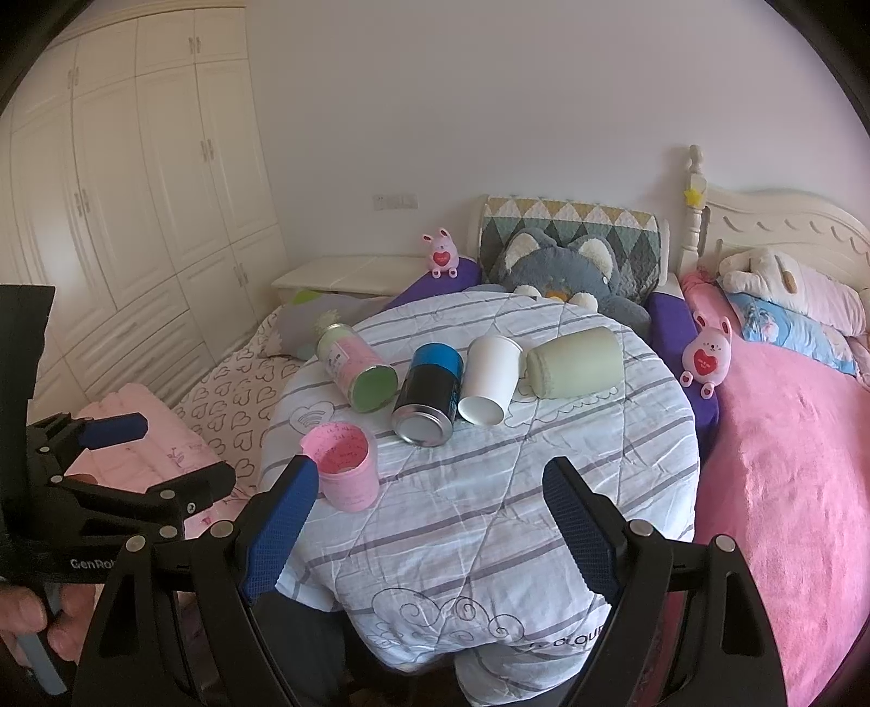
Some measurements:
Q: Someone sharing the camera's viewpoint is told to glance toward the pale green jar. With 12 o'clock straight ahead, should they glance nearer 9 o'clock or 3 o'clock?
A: 3 o'clock
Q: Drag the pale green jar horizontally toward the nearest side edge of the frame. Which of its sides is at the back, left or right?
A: left
